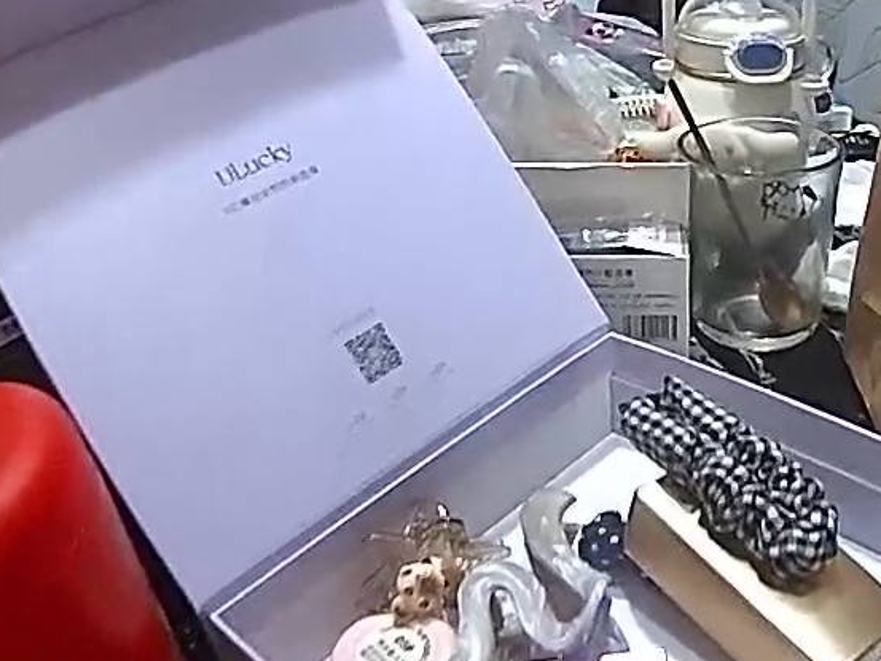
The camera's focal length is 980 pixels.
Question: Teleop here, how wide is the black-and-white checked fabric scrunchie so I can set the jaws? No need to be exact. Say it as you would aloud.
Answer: Thirty-five millimetres

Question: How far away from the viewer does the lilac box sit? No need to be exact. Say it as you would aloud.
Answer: Three hundred fifty-six millimetres

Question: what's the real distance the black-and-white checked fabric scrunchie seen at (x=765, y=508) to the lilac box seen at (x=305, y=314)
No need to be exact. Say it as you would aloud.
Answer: One hundred eighty-two millimetres

